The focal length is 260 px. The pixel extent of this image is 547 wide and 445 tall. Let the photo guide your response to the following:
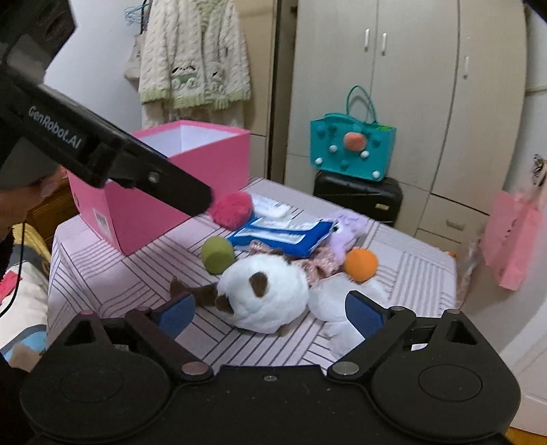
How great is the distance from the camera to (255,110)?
1.224m

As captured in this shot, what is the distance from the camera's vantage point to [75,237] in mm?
320

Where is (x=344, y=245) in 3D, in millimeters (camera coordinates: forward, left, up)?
(302, -91, -11)

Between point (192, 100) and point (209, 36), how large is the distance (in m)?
0.327

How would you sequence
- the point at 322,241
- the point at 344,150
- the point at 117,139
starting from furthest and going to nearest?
the point at 344,150 → the point at 322,241 → the point at 117,139

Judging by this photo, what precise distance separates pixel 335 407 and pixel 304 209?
39.3cm

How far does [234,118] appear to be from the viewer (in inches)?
48.18

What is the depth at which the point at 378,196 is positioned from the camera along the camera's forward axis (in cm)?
84.9

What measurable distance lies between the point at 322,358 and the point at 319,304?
5.1 cm

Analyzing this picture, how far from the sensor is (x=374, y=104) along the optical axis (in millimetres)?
865

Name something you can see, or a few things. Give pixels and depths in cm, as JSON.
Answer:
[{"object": "pink box", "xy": [142, 214], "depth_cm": 29.6}, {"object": "striped table", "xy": [103, 274], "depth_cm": 26.8}]

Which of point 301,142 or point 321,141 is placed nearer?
point 321,141

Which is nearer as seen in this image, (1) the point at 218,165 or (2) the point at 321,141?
(1) the point at 218,165

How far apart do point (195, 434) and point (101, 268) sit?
31.0cm

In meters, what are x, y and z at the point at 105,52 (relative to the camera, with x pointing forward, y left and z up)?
(0.927, 0.928, 1.045)

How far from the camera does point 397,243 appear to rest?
36.3 cm

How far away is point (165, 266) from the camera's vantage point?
292 mm

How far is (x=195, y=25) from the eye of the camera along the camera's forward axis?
0.755 metres
